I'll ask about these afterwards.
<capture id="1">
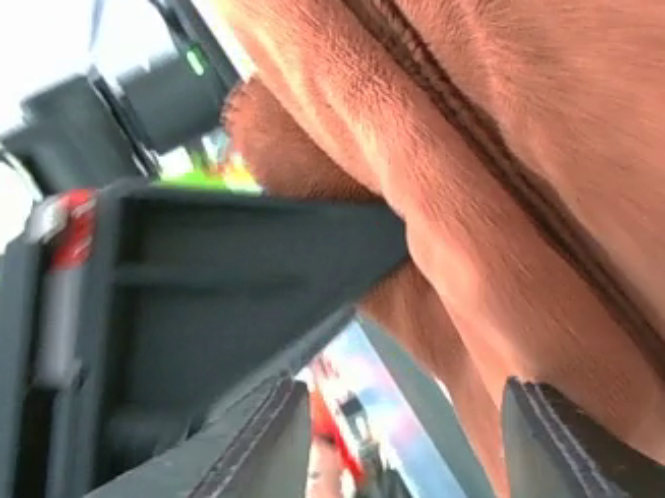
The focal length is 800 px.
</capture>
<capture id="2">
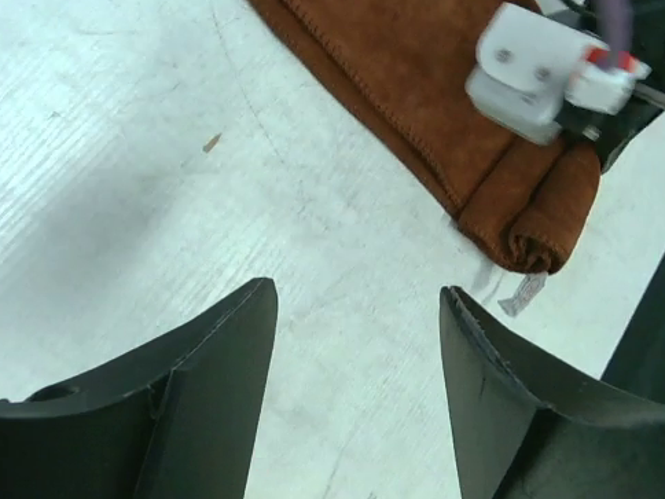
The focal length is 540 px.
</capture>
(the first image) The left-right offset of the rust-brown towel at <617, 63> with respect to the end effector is 1.3 in to the right.
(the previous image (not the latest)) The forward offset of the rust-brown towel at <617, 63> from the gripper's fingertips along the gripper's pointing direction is 0.6 in.
